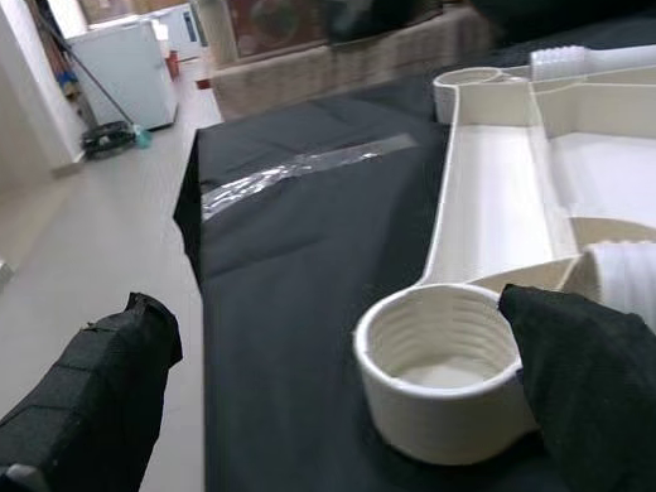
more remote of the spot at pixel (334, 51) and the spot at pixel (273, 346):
the spot at pixel (334, 51)
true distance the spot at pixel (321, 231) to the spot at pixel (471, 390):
184 mm
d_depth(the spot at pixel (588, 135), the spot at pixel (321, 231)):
50 mm
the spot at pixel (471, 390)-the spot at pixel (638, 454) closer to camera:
the spot at pixel (638, 454)
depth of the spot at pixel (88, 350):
77 mm
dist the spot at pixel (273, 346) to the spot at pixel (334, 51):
831 mm
